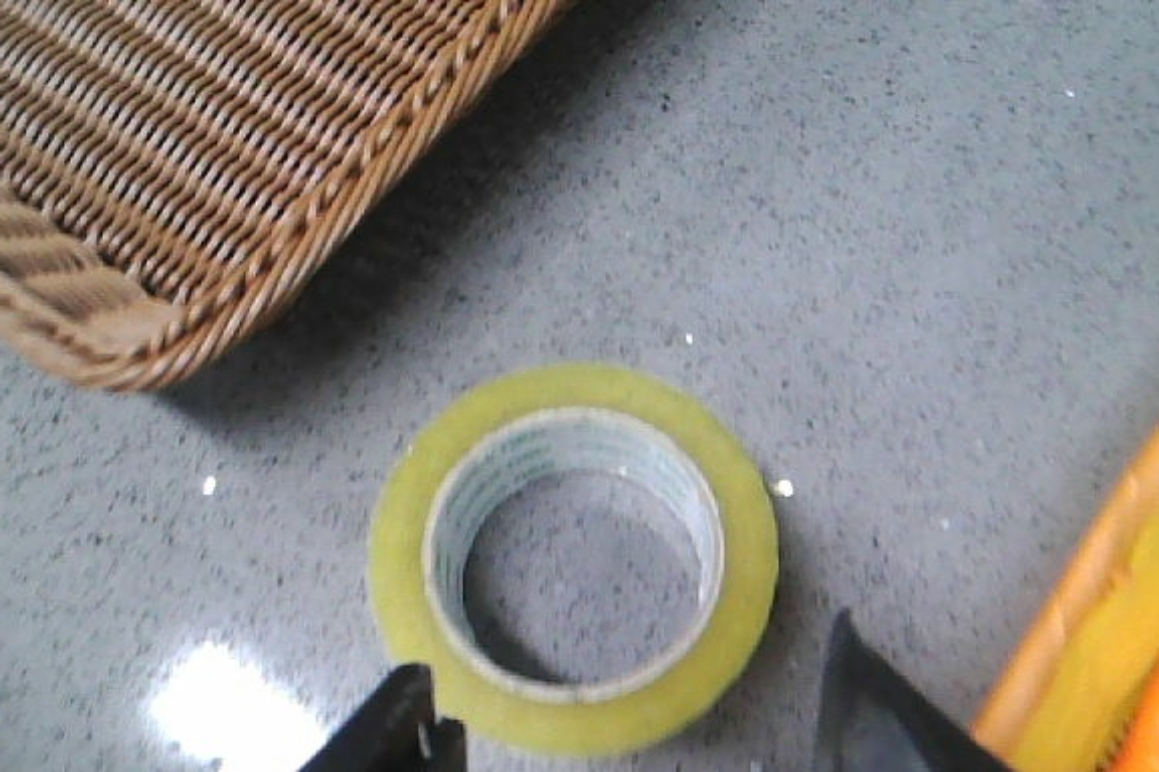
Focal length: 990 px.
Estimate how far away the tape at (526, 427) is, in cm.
27.0
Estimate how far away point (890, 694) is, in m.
0.099
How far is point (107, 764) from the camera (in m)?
0.296
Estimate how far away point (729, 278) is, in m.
0.346
